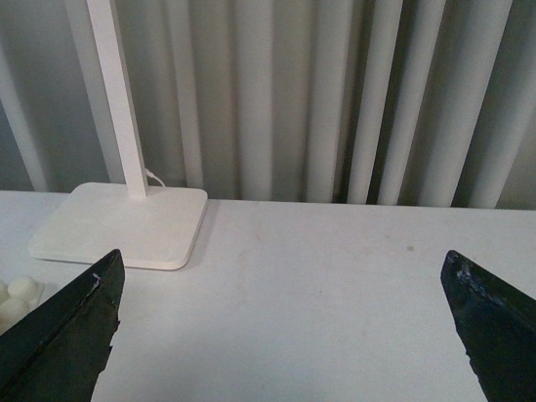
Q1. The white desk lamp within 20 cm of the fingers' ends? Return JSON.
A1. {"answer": false}

